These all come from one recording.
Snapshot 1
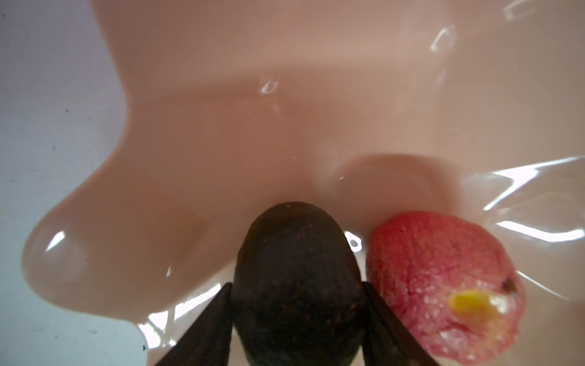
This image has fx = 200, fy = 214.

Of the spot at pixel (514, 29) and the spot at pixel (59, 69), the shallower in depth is the spot at pixel (514, 29).
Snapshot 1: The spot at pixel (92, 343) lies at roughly 13 centimetres from the camera.
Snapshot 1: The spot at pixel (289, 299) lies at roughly 7 centimetres from the camera.
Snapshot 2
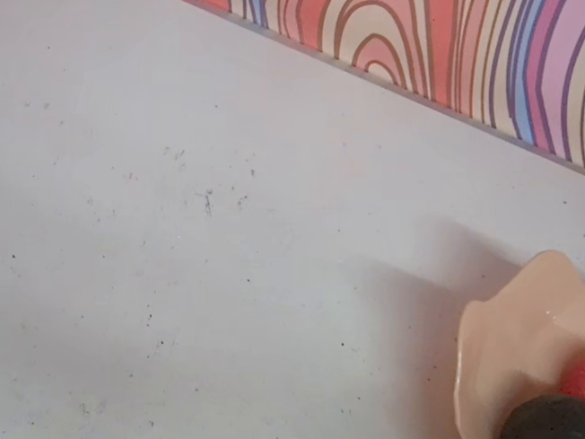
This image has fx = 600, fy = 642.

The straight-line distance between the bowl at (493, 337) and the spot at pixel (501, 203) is 18 centimetres.
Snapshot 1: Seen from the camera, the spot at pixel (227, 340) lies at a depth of 9 centimetres.
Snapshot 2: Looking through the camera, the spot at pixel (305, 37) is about 63 centimetres away.
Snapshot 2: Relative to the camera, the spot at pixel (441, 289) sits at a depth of 49 centimetres.
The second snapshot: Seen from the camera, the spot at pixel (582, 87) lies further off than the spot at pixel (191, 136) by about 18 centimetres.
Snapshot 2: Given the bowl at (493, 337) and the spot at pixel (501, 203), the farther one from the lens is the spot at pixel (501, 203).
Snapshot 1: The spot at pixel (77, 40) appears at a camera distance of 10 centimetres.
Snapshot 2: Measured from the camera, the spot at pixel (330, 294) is 44 centimetres away.
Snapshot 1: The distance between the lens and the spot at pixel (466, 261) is 9 centimetres.
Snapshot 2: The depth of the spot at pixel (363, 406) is 40 centimetres.
